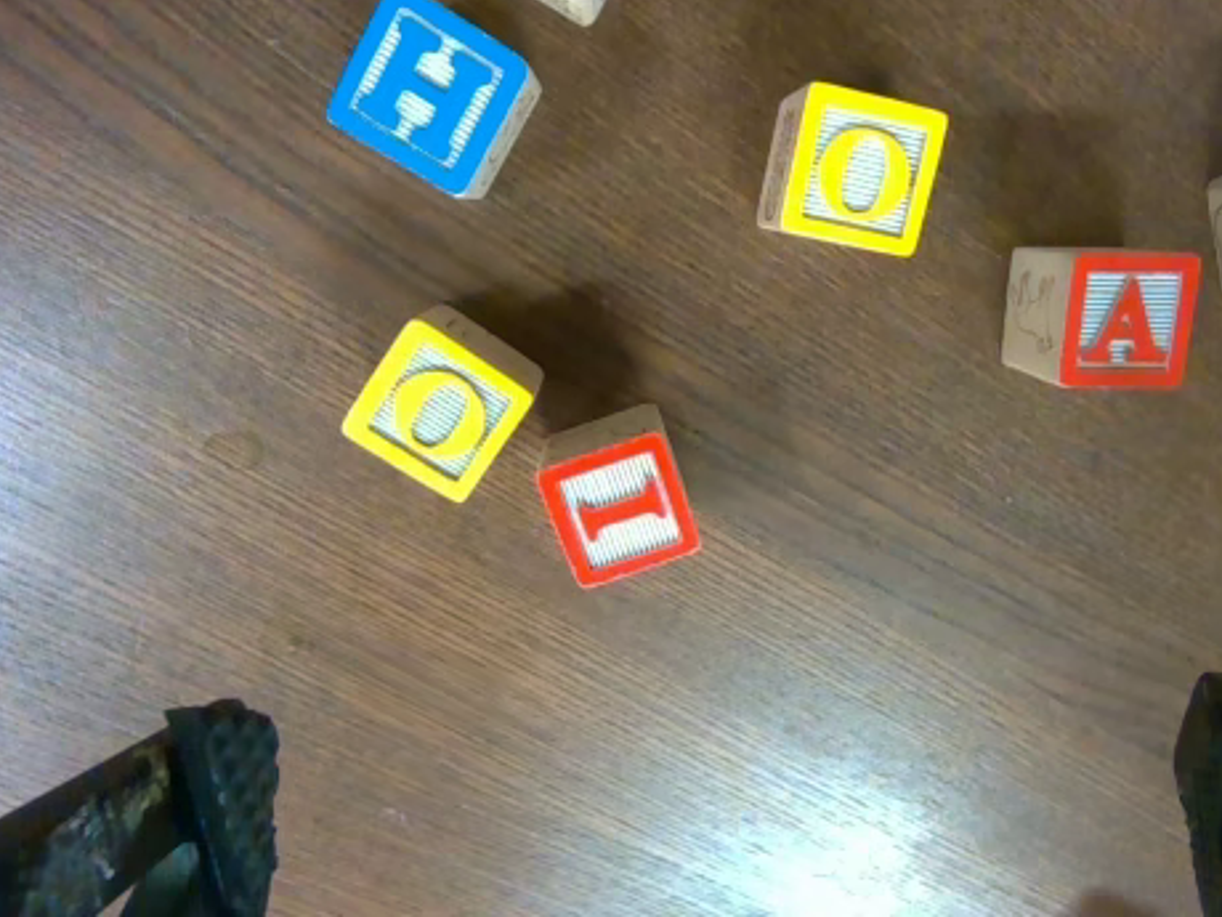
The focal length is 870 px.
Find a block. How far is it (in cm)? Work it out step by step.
Position in the image: (854, 150)
Edges: (835, 242), (869, 94)
Size in pixels = sqrt((869 - 835)^2 + (242 - 94)^2) = 152 px
True size ≈ 3.0 cm
Depth = focal length * true size / size in pixels = 870 * 3.0 / 152 = 17.2 cm
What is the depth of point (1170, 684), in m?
0.252
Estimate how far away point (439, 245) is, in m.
0.203
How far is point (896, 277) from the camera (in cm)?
21.5
